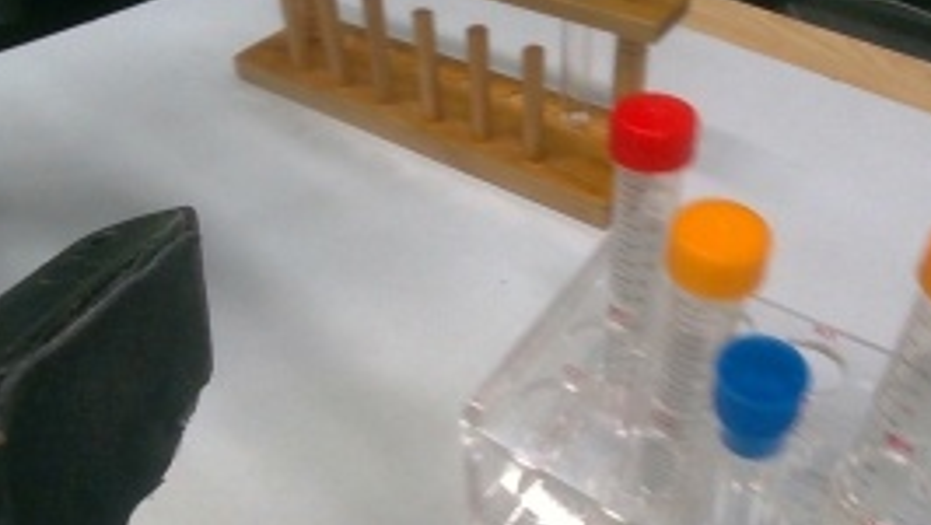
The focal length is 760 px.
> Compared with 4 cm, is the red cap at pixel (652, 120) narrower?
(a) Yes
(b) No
a
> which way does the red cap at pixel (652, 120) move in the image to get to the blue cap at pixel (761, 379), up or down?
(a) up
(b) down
b
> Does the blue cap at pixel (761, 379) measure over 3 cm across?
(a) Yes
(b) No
b
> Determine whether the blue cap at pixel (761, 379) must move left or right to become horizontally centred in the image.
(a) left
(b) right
a
